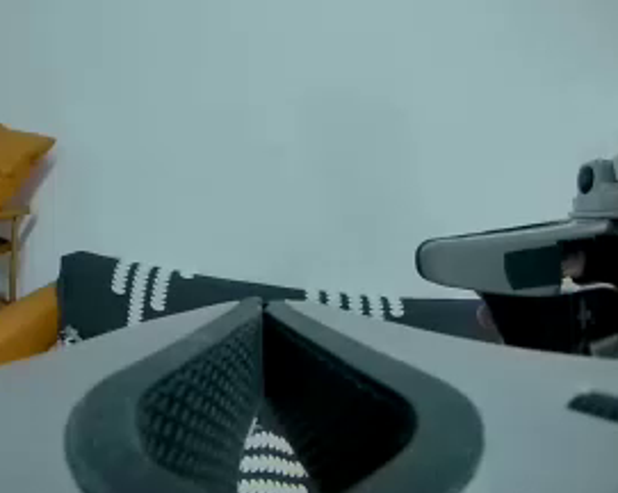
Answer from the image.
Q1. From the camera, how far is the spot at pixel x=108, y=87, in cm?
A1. 85 centimeters

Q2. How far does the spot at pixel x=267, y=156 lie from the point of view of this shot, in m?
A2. 0.96 meters

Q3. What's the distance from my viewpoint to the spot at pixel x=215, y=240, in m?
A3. 1.01 meters

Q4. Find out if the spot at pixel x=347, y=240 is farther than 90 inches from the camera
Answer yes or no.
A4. no

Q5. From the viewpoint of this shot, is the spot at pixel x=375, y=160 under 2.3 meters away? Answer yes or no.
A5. yes

